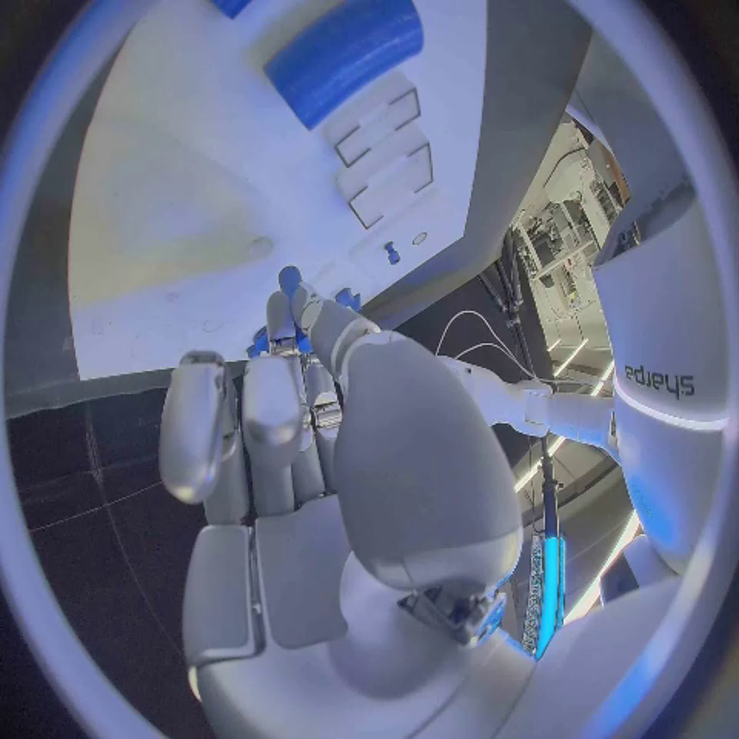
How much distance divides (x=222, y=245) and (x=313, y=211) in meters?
0.071

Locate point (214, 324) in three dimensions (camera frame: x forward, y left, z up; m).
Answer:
(0.188, 0.158, 0.039)

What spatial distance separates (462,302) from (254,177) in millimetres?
769

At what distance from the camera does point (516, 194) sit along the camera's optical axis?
24.7 centimetres

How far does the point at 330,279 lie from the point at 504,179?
0.874 ft

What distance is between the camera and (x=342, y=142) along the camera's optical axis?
0.299 feet

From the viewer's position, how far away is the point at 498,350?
27.42 inches

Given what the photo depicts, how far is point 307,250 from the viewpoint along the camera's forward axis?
0.580 ft

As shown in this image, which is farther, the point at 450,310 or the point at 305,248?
the point at 450,310

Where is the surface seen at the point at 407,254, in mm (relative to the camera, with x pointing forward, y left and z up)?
(278, -65, 132)

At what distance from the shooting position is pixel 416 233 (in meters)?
0.232

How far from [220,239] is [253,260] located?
0.124ft

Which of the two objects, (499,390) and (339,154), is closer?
(339,154)

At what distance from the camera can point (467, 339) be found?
72.2cm

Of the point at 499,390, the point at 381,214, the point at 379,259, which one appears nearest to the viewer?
the point at 381,214

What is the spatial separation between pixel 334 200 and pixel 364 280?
0.482 ft

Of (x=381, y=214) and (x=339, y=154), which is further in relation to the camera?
(x=381, y=214)

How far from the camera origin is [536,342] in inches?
44.37

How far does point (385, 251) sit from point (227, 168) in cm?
19.4

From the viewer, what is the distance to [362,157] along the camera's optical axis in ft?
0.342

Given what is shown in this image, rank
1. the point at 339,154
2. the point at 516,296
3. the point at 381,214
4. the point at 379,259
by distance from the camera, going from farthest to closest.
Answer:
the point at 516,296 > the point at 379,259 > the point at 381,214 > the point at 339,154

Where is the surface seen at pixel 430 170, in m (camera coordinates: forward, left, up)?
(0.124, -0.052, 0.121)

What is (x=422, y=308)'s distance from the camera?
706 millimetres
